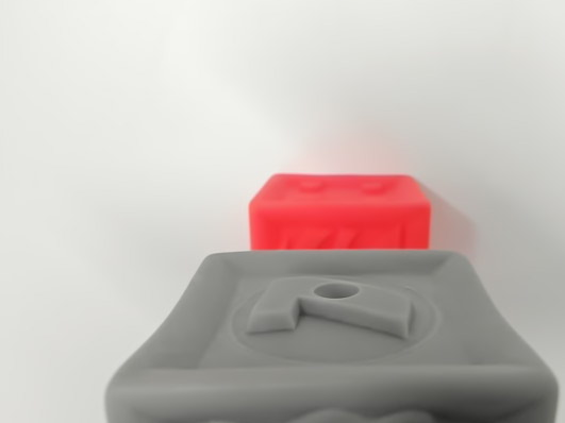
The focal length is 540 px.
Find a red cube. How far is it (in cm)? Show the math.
Pixel: (299, 210)
Endpoints: (249, 212), (429, 212)
Apparent size = 429 − 249 = 180 px
True size ≈ 5.3 cm
Distance = focal length × true size / apparent size = 540 × 5.3 / 180 = 15.9 cm
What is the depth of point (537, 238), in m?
0.214
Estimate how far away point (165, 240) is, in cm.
21.5
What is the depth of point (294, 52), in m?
0.195
